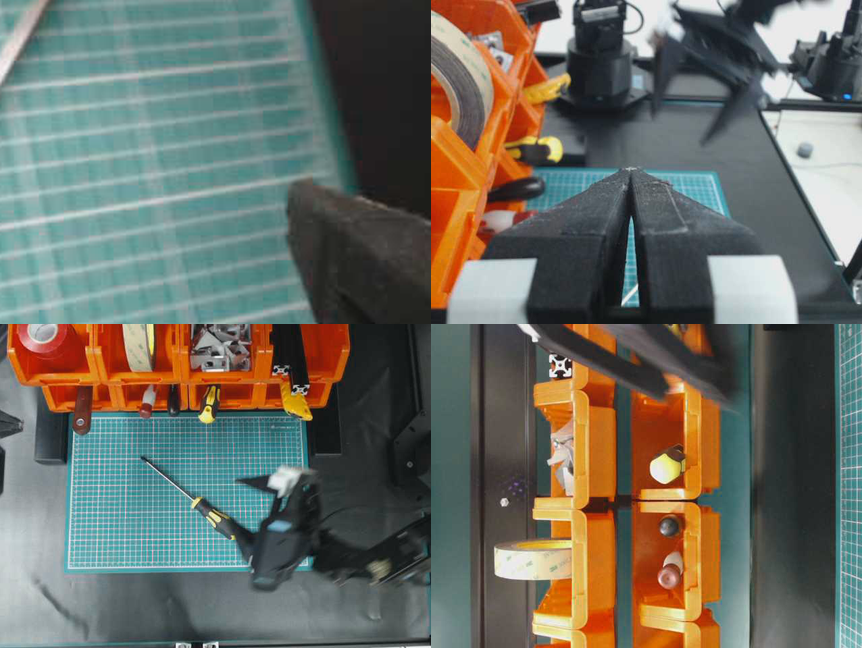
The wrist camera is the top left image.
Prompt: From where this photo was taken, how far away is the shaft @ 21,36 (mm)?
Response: Roughly 343 mm.

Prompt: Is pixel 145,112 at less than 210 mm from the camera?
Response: No

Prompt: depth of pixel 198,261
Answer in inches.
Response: 14.2 in from the camera.

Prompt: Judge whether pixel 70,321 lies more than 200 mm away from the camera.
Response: Yes

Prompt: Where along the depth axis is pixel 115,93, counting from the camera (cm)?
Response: Somewhere near 36.0 cm.

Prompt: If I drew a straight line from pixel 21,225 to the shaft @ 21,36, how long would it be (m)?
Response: I get 0.065 m.

